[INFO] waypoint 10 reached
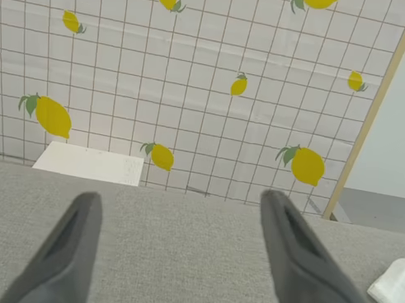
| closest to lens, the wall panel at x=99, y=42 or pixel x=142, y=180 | wall panel at x=99, y=42 |
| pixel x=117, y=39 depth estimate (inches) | 32 |
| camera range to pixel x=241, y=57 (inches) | 33 |
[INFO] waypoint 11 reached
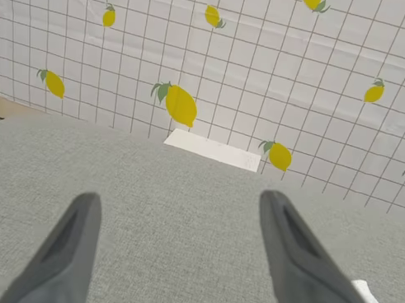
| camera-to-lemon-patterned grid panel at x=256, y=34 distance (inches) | 33 |
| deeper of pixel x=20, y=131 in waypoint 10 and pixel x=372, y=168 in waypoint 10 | pixel x=372, y=168 in waypoint 10 |
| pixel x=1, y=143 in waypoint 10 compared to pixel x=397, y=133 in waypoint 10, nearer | pixel x=1, y=143 in waypoint 10 |
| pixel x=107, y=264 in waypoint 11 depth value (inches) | 11 |
